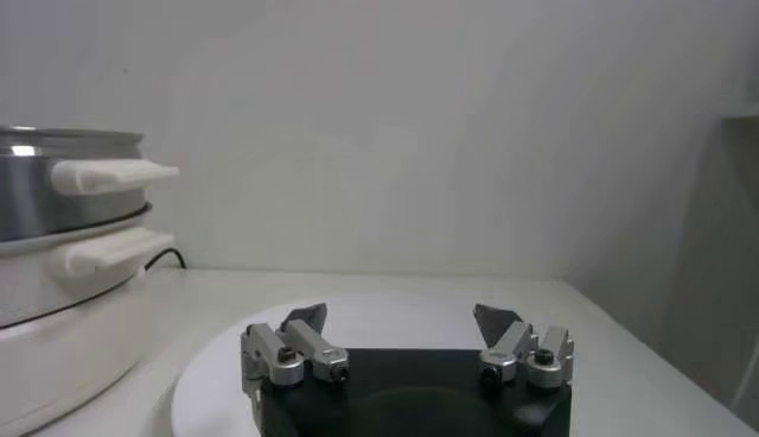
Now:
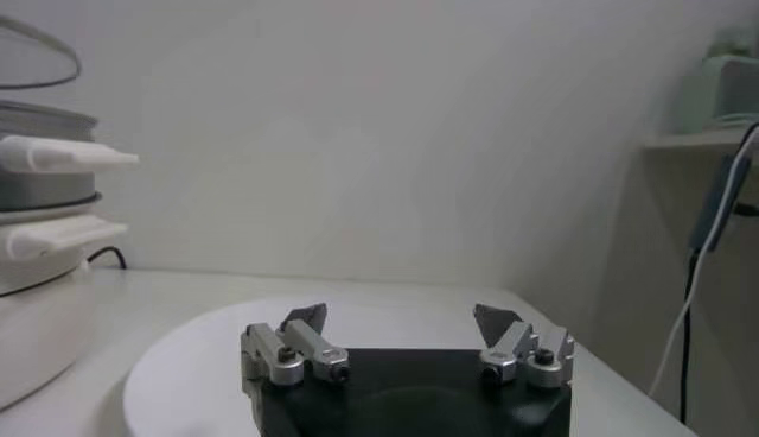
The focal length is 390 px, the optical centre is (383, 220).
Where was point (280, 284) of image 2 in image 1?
[326, 281]
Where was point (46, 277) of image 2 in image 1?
[105, 288]
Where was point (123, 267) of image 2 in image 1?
[183, 267]
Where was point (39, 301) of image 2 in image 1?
[100, 310]
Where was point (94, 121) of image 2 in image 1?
[138, 137]
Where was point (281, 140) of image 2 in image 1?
[321, 138]
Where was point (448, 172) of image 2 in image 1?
[494, 160]
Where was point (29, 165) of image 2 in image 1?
[77, 188]
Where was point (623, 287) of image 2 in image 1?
[698, 278]
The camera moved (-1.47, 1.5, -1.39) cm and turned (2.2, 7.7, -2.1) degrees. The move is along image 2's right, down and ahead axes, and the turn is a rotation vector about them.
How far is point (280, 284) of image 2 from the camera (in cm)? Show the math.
In image 1: (326, 281)
Lens distortion: small
Without the rotation = (326, 281) rotated by (-2.2, -7.7, 2.1) degrees = (268, 295)
Parallax in x = 268 - 280 = -12 px
Pixels from centre = 268 - 383 = -115 px
Depth = (focal length × move right - pixels from centre × move ahead) / parallax = (390 × (-1.47) - (-115) × (-1.39)) / (-12) = (-573.3 - 159.85) / (-12) = -733.15 / (-12) = 61.1 cm
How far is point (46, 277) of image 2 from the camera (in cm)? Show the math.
In image 1: (105, 288)
Lens distortion: small
Without the rotation = (105, 288) rotated by (-2.2, -7.7, 2.1) degrees = (11, 300)
Parallax in x = 11 - 46 = -35 px
Pixels from centre = 11 - 383 = -372 px
Depth = (focal length × move right - pixels from centre × move ahead) / parallax = (390 × (-1.47) - (-372) × (-1.39)) / (-35) = (-573.3 - 517.08) / (-35) = -1090.38 / (-35) = 31.2 cm
